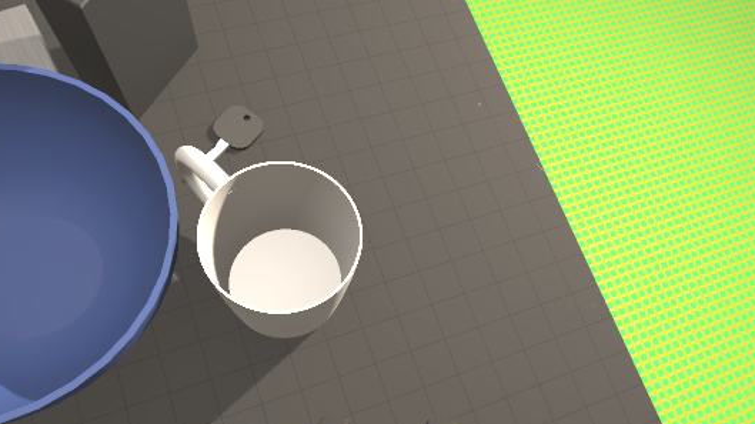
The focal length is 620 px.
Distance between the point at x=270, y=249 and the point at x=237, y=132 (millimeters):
75
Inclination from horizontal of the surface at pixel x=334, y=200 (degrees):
88
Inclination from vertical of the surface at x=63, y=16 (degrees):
0
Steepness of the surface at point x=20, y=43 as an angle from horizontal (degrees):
0
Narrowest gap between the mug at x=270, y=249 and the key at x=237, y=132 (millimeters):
24
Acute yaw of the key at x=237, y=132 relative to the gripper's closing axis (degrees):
57
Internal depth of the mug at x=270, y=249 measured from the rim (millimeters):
73
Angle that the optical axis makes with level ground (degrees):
67
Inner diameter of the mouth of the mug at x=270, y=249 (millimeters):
68
